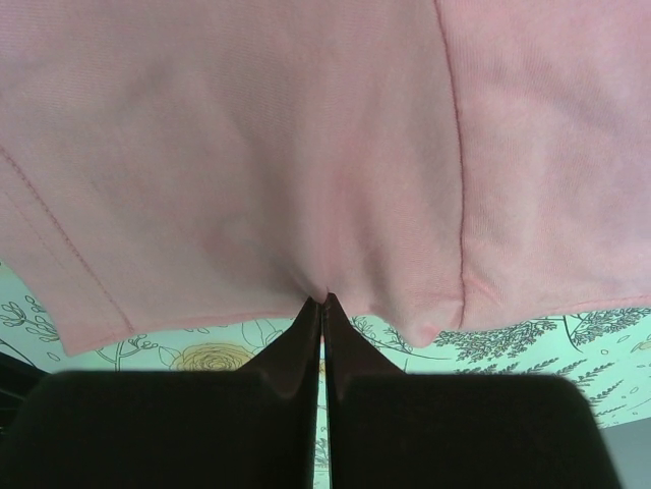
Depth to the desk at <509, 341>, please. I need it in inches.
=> 8 inches
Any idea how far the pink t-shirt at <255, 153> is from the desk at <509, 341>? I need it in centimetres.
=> 15 centimetres
